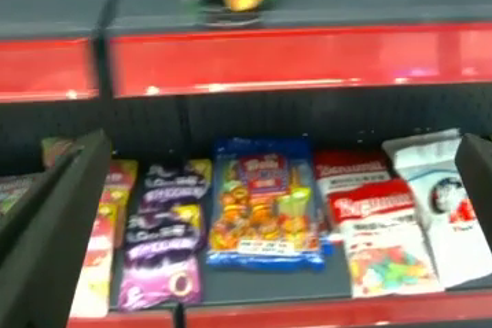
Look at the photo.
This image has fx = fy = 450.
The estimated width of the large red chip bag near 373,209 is 0.113m.
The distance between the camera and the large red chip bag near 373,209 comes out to 0.657m.
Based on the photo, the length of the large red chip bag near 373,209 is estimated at 0.162m.
